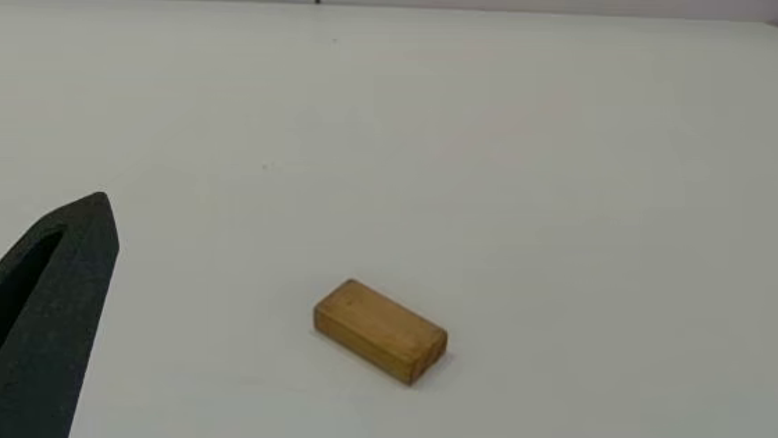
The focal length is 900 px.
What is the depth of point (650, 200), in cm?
53.1
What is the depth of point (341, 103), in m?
0.610
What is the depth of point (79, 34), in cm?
68.4
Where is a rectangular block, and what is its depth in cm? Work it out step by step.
Pixel: (364, 321)
Edge pixels: (323, 299), (434, 361)
Span in pixels = √((434 - 323)² + (361 - 299)²) = 127 px
Actual span ≈ 6.3 cm
Depth = focal length × actual span / span in pixels = 900 × 6.3 / 127 = 44.6 cm
